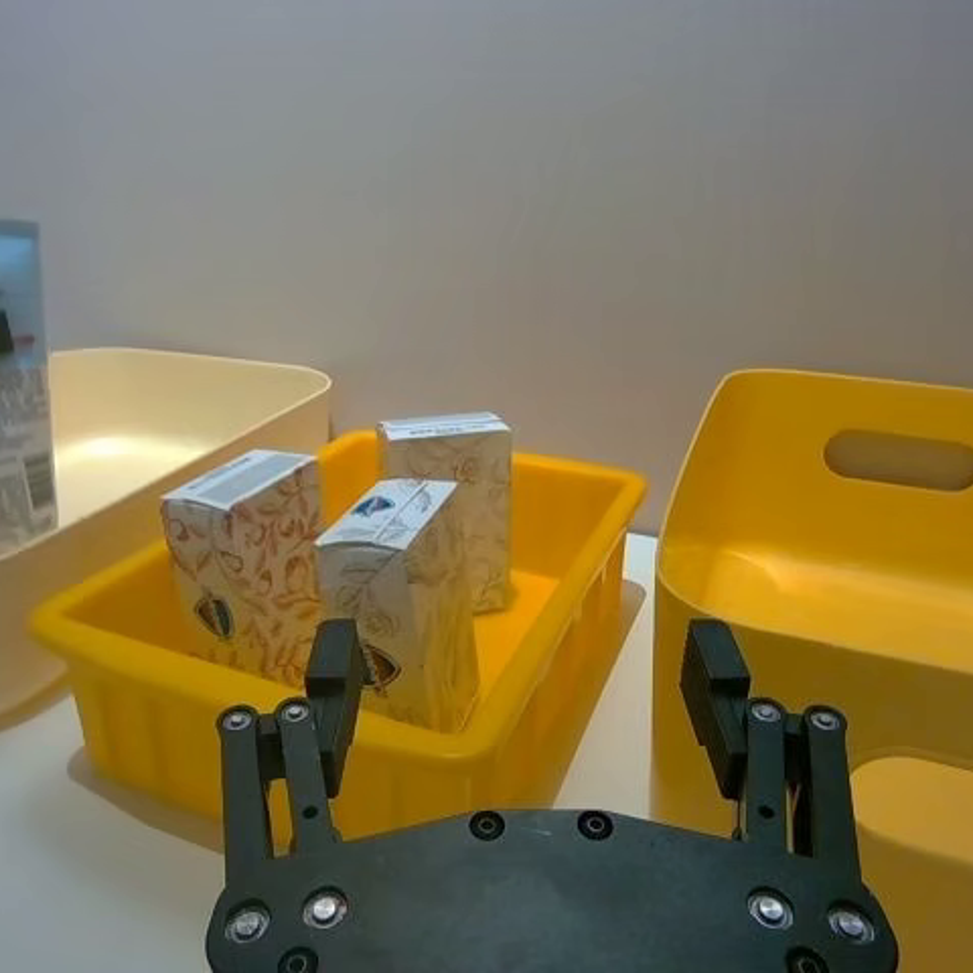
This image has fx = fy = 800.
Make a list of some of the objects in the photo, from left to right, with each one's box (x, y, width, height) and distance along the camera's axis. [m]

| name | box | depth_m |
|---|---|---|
| yellow plastic tray | [32, 432, 613, 403] | 0.271 |
| small patterned box | [162, 450, 160, 237] | 0.304 |
| small patterned box | [316, 480, 162, 252] | 0.267 |
| small patterned box | [379, 414, 134, 198] | 0.384 |

